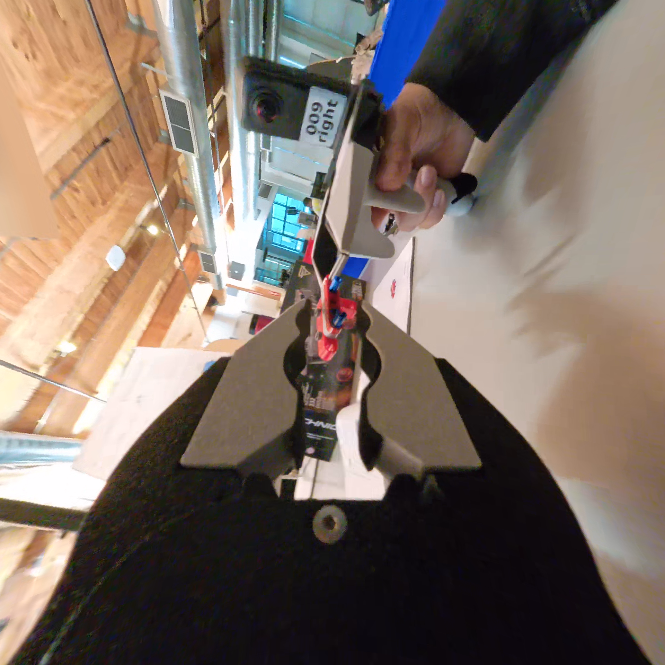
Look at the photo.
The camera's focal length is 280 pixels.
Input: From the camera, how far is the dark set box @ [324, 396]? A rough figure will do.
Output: 42 centimeters
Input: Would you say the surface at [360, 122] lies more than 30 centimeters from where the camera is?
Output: no
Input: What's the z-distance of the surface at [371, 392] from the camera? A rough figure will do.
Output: 8 centimeters
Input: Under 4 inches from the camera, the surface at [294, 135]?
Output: no
